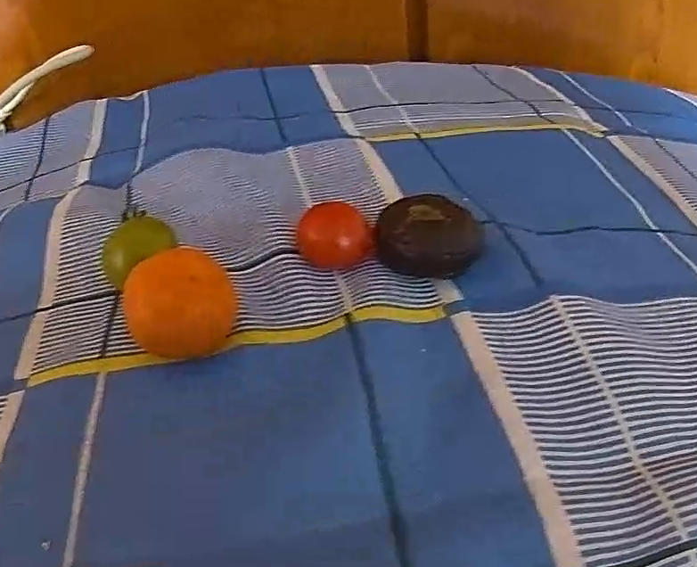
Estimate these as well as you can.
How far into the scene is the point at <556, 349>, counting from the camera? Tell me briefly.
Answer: That's 182 millimetres.
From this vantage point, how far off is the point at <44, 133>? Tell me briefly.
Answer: Estimated at 362 millimetres.
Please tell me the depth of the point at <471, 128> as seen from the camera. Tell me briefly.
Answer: Depth: 329 millimetres.
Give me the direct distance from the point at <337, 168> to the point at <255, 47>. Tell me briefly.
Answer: They're about 212 millimetres apart.
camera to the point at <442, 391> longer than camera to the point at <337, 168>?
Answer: No.
